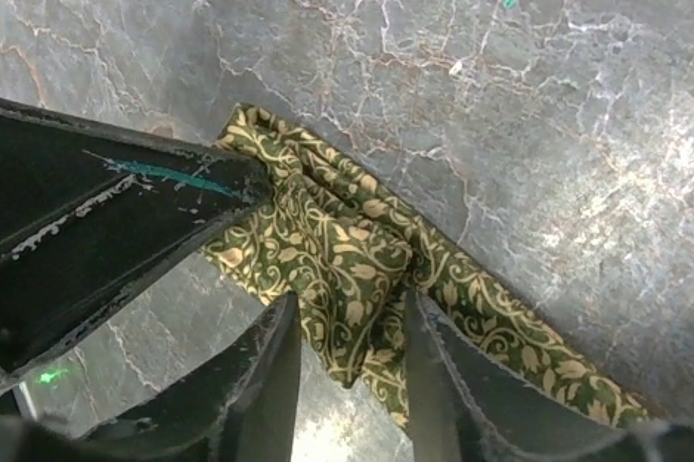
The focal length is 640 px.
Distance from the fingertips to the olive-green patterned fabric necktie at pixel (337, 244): 1.5 centimetres.
